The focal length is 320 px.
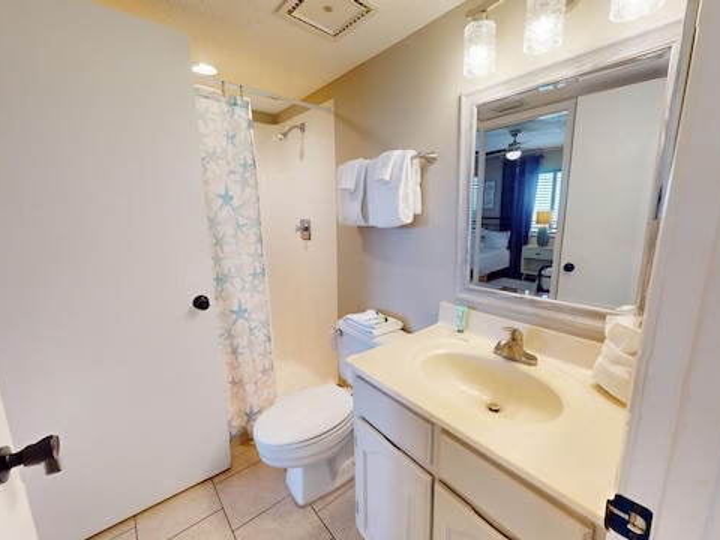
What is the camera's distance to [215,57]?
5.66 ft

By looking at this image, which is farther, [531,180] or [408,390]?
[531,180]

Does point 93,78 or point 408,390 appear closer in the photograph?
point 408,390

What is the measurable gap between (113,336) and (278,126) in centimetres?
189

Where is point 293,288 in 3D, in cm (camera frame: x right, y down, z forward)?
(-53, 15, 269)

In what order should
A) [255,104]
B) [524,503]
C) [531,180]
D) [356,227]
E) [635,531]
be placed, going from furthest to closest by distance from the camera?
[255,104] → [356,227] → [531,180] → [524,503] → [635,531]

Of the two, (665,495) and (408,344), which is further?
(408,344)

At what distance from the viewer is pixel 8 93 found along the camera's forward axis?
3.51 feet

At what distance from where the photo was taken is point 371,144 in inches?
68.2

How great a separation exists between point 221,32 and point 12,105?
0.83 meters

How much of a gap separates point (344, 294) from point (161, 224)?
1111mm

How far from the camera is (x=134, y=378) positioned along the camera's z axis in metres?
1.38

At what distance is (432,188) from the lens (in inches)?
57.1

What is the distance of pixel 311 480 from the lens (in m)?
1.48

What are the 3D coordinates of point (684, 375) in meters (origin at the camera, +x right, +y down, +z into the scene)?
(0.36, 0.12, 0.33)

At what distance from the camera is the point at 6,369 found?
115 cm

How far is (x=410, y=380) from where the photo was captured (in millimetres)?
973

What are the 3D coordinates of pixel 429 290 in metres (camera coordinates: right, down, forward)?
(0.35, 0.10, 1.54)

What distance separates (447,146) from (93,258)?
56.6 inches

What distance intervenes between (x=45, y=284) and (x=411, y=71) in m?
1.65

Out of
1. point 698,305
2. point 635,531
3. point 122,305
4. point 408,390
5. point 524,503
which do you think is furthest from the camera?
point 122,305

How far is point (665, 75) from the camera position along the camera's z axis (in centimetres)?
81

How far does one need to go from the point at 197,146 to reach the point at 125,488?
1.47 meters
